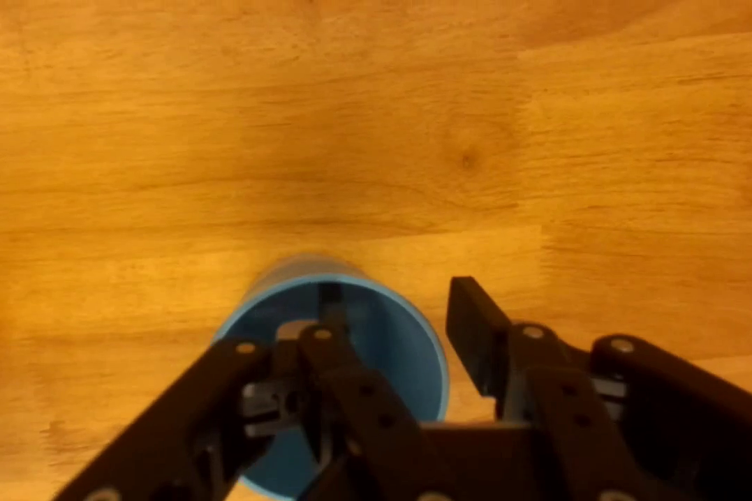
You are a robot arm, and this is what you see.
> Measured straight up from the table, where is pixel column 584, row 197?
0.0 cm
